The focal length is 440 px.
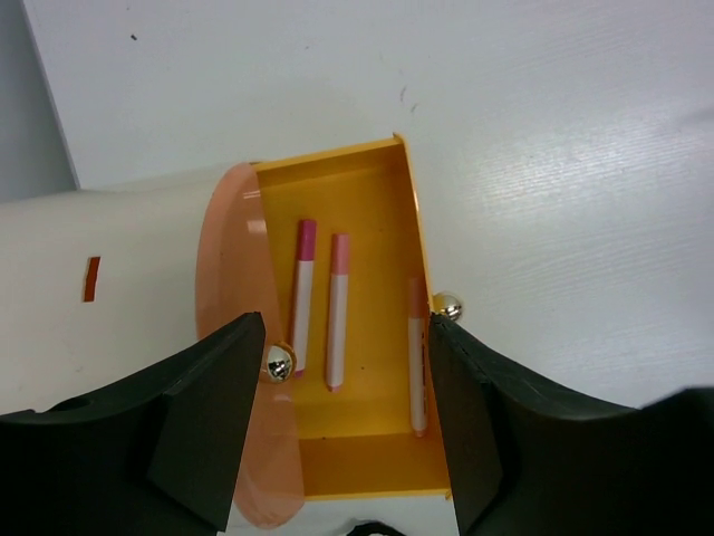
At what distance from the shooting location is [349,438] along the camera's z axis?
343 mm

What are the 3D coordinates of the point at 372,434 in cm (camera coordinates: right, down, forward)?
(0.9, 13.0, 34.2)

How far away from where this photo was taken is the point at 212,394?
0.340 ft

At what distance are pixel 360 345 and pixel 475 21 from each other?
0.984ft

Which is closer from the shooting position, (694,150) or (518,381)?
(518,381)

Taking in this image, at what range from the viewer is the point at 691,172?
378 mm

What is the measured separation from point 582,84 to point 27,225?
1.390 feet

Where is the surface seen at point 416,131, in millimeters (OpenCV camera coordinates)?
(51, -127, 404)

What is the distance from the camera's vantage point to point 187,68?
0.424 metres

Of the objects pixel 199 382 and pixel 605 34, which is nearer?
pixel 199 382

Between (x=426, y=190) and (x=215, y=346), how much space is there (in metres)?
0.329

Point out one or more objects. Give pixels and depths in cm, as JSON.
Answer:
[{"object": "orange bin", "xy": [368, 179], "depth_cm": 31.6}, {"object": "white drum", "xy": [112, 257], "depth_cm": 20.5}]

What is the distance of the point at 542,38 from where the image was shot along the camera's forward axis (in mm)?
379

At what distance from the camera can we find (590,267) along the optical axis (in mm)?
400

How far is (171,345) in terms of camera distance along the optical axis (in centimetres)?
19.1

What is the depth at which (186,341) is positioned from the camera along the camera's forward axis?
18.9 centimetres

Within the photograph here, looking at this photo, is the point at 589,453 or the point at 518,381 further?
the point at 518,381

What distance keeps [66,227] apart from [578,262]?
1.294ft
